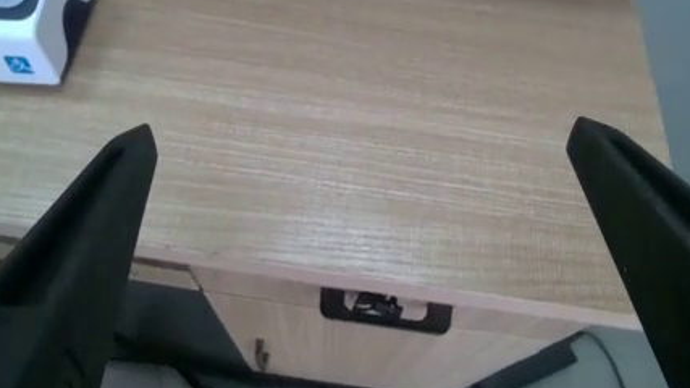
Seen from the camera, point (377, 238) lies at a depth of 36 cm.
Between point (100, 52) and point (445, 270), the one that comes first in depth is point (445, 270).
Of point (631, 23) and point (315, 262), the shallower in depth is point (315, 262).
